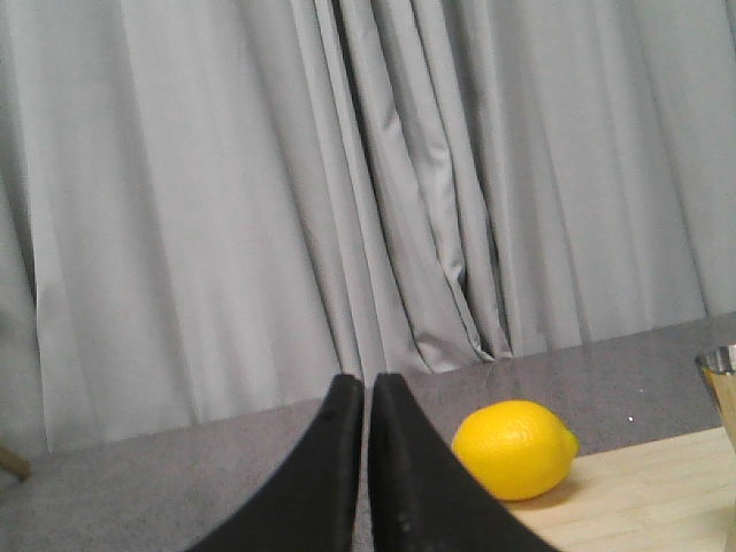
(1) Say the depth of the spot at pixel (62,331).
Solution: 69.5 centimeters
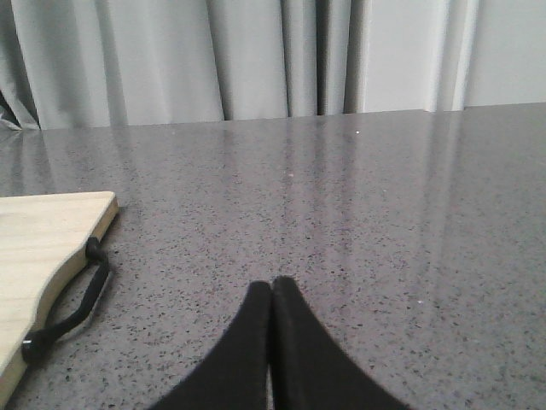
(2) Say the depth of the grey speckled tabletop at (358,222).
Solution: 35.9 centimeters
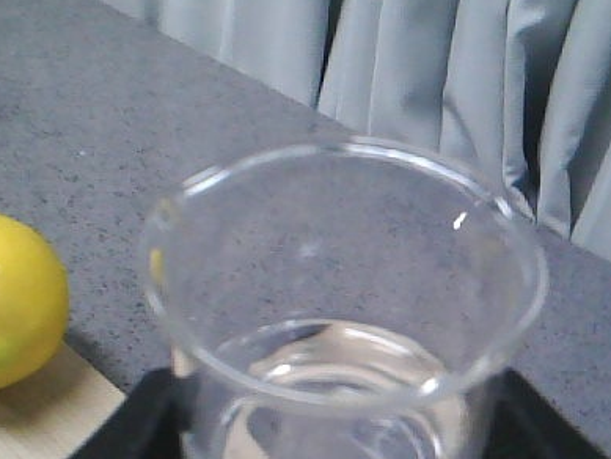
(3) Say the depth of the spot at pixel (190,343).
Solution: 9.0 centimeters
